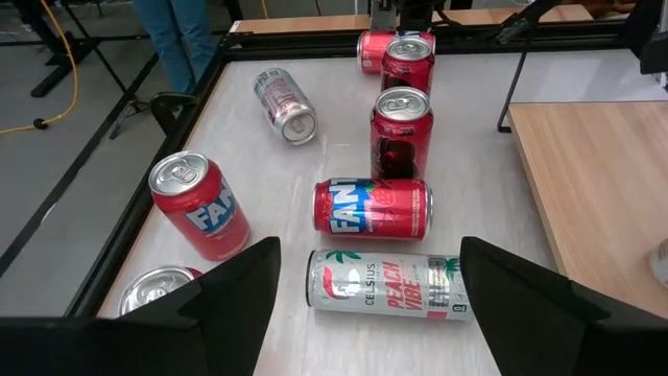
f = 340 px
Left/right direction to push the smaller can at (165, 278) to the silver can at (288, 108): right.
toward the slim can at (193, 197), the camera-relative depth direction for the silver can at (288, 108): closer
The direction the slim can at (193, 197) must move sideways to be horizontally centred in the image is right.
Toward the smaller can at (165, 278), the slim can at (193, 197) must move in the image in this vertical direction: down.
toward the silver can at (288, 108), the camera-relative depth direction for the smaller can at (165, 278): farther
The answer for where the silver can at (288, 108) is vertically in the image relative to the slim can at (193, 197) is up.
